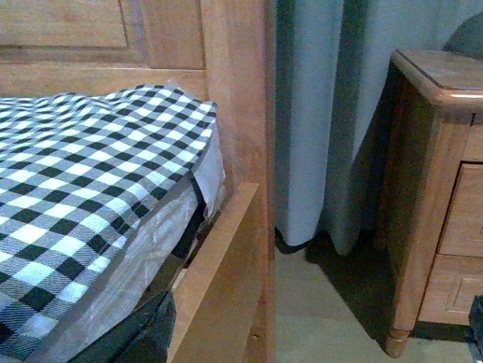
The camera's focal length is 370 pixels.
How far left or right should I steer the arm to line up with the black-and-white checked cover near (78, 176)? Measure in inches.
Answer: Left by 5.5 in.
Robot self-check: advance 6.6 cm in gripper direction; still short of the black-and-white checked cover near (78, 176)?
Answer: Yes.
